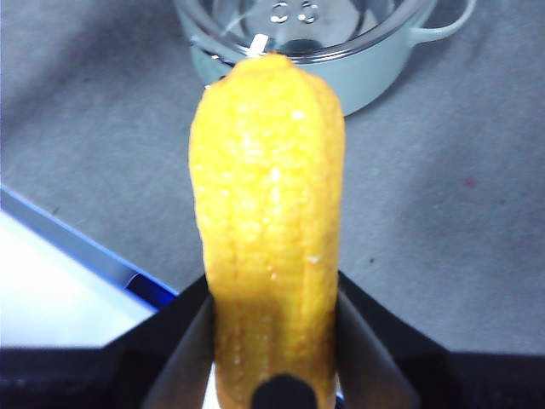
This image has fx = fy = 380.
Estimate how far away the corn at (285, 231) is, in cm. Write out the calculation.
Real size ≈ 3.7 cm
Edges: (199, 231), (338, 231)
Size in the image = 338 - 199 = 139 px
Distance = focal length * real size / size in the image = 380 * 3.7 / 139 = 10.1 cm
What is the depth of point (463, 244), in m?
0.396
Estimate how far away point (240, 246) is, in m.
0.095
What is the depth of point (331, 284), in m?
0.104
